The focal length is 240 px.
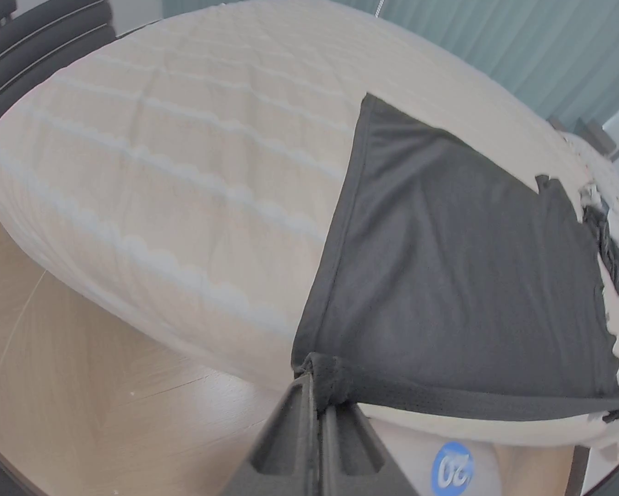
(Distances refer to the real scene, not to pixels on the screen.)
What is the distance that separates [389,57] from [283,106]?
1.390ft

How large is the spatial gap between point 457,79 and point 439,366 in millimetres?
816

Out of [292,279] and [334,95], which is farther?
[334,95]

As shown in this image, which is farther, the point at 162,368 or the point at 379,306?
the point at 162,368

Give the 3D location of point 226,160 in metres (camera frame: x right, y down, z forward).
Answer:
(-0.076, -0.080, 0.207)

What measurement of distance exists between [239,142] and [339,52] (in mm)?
376

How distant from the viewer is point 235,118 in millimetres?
238

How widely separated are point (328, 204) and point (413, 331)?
0.129 metres

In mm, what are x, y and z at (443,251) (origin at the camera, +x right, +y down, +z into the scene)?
(130, 3, 212)

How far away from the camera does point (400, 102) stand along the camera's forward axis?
0.350 m

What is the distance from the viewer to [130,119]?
208mm

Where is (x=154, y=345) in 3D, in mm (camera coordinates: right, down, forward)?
(-364, 223, 472)

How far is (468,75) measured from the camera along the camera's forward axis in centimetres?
67.3

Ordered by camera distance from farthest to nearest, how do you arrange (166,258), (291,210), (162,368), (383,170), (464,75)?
(464,75), (162,368), (383,170), (291,210), (166,258)

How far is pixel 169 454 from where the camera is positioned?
14.49 inches

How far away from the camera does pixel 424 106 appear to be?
374 mm

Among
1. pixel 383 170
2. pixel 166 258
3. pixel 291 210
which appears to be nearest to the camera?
pixel 166 258

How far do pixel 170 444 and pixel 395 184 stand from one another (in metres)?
0.647

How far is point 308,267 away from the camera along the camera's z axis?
0.580 feet

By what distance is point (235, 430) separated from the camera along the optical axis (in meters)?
0.431

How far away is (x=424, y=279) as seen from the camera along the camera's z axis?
0.192 metres

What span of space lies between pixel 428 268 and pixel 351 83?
1.052ft

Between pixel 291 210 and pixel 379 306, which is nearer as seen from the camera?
pixel 379 306
